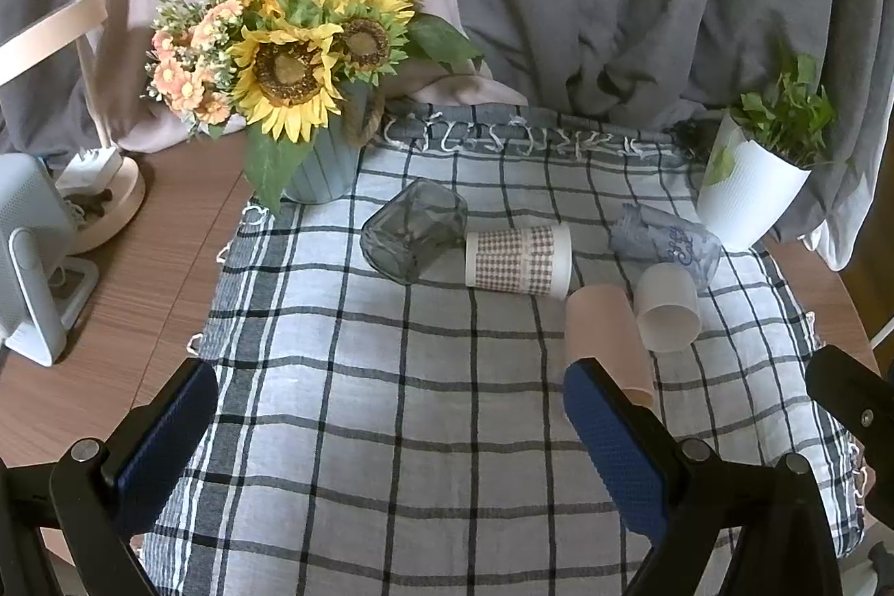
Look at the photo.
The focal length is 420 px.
If your gaze crosses the photo side to side and lands on the white cup at pixel (666, 300) later than the brown-checked paper cup at pixel (514, 259), which edge is it heading toward, left or right? -> right
Which side of the brown-checked paper cup at pixel (514, 259) would I tap, left or right as seen in the image, to move it farther from the white cup at pixel (666, 300)? -> right
Going by the picture, should the white plant pot at pixel (738, 210) be shifted right or left to make it more off-centre? -> right
